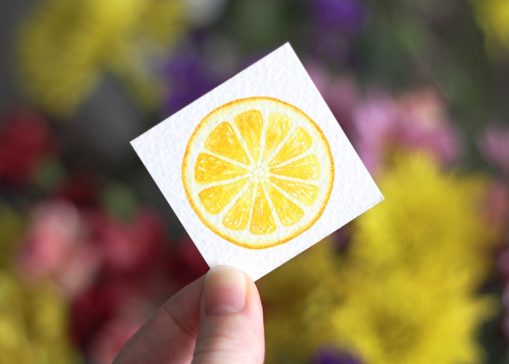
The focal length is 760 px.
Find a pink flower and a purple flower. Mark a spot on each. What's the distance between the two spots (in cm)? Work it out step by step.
Pink flower: pixel (404, 128), depth: about 29.8 cm
Purple flower: pixel (186, 81), depth: about 33.6 cm
Gap across the image: about 9.2 cm
Depth gap = 33.6 - 29.8 = 3.8 cm
Total distance = sqrt(gap across the image^2 + depth gap^2) = sqrt(9.2^2 + 3.8^2) = 10.0 cm
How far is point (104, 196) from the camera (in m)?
0.353
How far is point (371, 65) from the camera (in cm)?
34.4
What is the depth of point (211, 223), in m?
0.254
